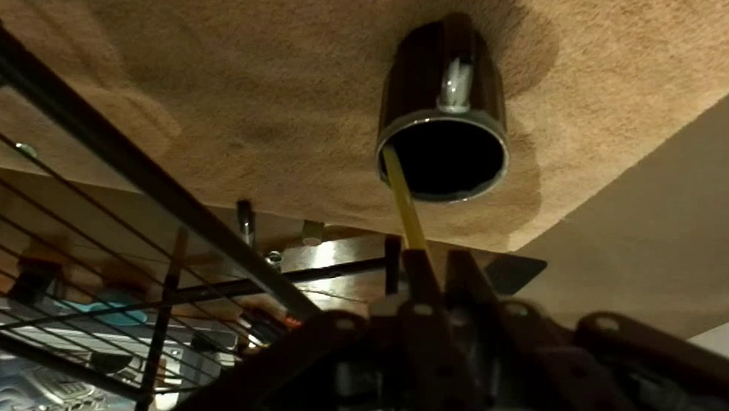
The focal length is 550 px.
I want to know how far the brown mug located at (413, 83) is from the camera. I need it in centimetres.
29.7 centimeters.
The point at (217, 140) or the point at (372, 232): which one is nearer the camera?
The point at (217, 140).
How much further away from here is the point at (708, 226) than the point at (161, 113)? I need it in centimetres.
136.9 centimeters.
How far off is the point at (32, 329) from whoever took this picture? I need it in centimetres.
68.0 centimeters.
